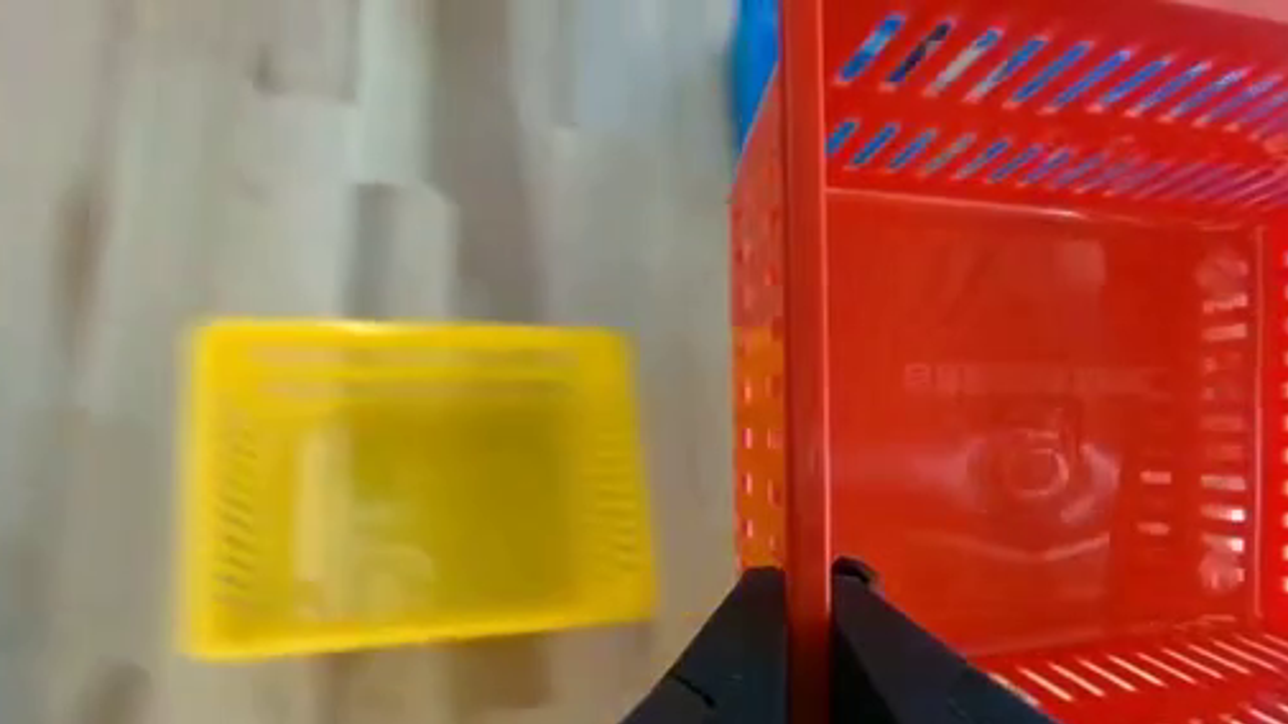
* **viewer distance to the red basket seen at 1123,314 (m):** 0.226
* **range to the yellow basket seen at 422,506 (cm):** 33.9
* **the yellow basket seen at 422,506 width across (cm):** 15.3
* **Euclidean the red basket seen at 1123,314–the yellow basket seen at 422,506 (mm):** 265
